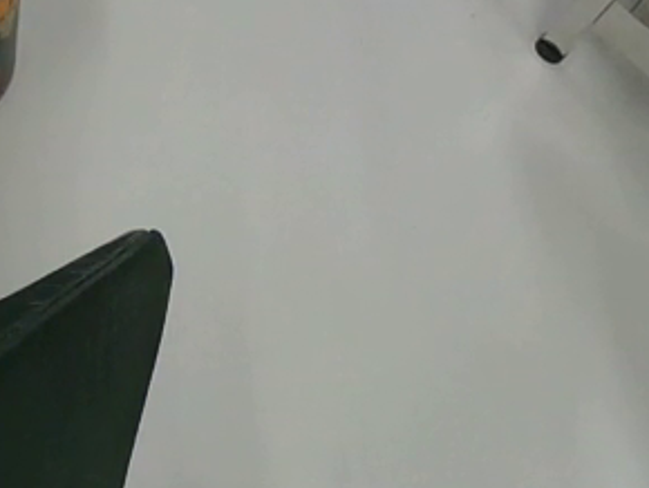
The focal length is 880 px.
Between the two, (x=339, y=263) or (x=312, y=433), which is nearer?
(x=312, y=433)

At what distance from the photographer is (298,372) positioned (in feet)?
1.517

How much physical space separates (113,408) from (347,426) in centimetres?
33.7

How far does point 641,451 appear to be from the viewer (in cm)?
50.4

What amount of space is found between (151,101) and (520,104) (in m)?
0.248

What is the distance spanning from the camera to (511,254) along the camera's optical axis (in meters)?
0.532

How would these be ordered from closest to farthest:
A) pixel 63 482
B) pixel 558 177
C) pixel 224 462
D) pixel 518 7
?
pixel 63 482 < pixel 224 462 < pixel 558 177 < pixel 518 7

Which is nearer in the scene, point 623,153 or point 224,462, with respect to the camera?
point 224,462

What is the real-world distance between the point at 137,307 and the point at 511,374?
38.7 cm

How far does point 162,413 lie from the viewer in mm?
434

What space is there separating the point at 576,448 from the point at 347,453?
13.4 cm

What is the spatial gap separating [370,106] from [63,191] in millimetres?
192

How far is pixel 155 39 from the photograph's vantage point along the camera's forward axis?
518mm

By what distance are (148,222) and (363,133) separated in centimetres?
14.4

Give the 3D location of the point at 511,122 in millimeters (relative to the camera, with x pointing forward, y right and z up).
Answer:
(577, 126, 82)

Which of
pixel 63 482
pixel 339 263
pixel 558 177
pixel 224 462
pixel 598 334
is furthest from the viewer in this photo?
pixel 558 177

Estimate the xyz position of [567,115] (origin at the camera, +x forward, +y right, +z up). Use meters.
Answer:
(0.595, 0.170, 0.090)

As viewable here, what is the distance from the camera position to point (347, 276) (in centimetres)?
49.3

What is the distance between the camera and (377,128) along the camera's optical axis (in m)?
0.540

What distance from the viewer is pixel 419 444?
1.529ft

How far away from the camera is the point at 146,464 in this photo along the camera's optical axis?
0.424m

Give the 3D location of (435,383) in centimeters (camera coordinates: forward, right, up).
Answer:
(48.2, 6.1, -7.5)

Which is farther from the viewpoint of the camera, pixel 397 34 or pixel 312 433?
pixel 397 34
